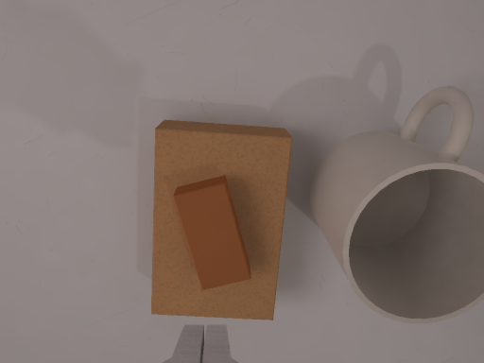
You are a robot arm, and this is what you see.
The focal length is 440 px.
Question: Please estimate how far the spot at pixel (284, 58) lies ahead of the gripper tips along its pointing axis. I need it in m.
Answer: 0.150 m

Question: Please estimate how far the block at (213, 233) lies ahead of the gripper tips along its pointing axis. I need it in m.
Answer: 0.093 m

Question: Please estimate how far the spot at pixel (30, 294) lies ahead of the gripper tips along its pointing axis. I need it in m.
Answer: 0.154 m

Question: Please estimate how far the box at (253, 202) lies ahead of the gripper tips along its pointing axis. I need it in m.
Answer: 0.113 m

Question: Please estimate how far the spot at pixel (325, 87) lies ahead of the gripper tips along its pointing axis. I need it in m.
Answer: 0.151 m

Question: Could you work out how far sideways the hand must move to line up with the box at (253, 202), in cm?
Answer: right by 2.3 cm

